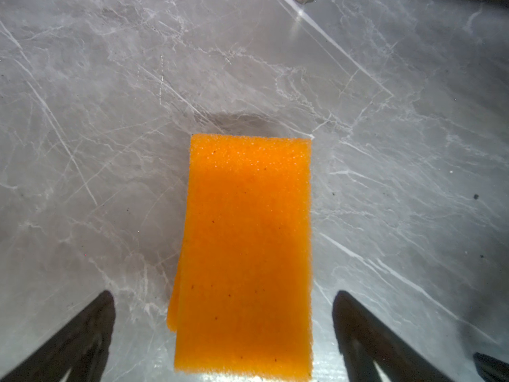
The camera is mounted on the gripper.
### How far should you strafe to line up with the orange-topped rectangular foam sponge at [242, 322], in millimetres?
Right: 10 millimetres.

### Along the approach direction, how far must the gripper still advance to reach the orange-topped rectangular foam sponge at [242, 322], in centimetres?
1.1 centimetres.

